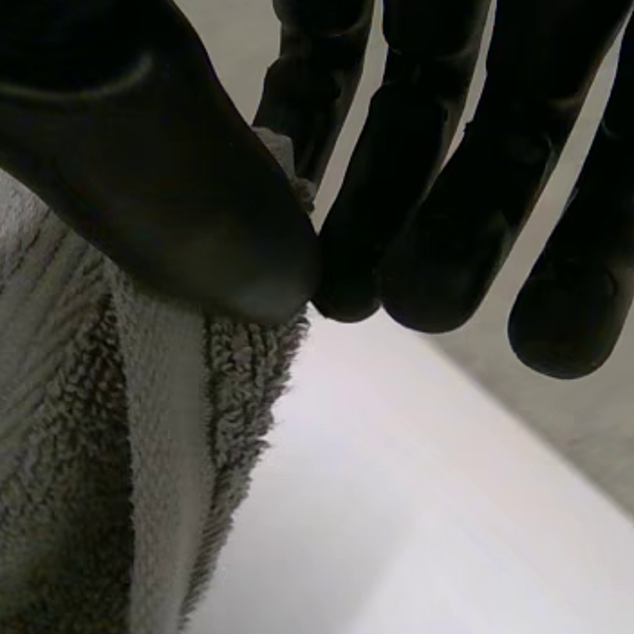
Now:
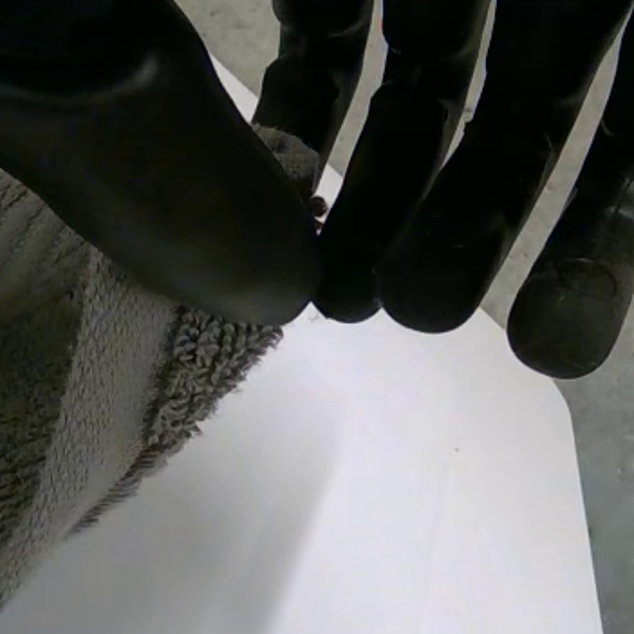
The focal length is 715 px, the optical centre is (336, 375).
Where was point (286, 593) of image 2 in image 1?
out of view
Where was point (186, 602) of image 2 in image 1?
out of view
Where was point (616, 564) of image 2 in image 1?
out of view
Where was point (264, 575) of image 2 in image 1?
out of view
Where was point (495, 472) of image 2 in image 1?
out of view
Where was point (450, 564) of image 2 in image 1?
out of view
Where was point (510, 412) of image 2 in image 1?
out of view
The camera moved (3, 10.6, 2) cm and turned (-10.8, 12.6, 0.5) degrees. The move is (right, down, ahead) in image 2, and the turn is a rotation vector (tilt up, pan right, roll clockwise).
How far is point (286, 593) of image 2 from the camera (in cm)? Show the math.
Same point in image 1: out of view, so can't triangulate
Depth: about 26.7 cm
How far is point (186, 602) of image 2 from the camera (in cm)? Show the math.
Same point in image 1: out of view, so can't triangulate
Depth: about 23.2 cm
